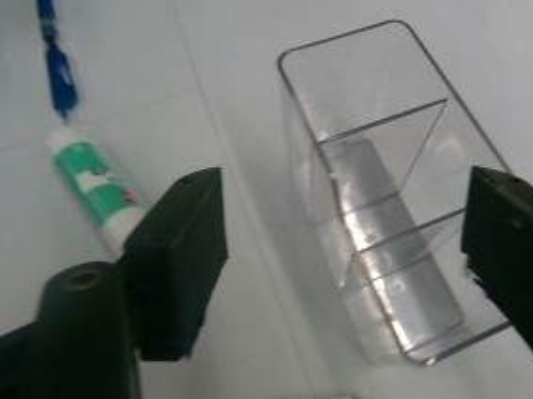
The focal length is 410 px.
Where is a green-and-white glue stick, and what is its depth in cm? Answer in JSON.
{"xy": [108, 200], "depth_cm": 22.2}
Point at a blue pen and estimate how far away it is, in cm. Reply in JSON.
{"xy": [61, 79], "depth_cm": 28.0}
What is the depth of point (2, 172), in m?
0.256
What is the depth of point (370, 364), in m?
0.209
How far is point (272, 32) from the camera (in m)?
0.309
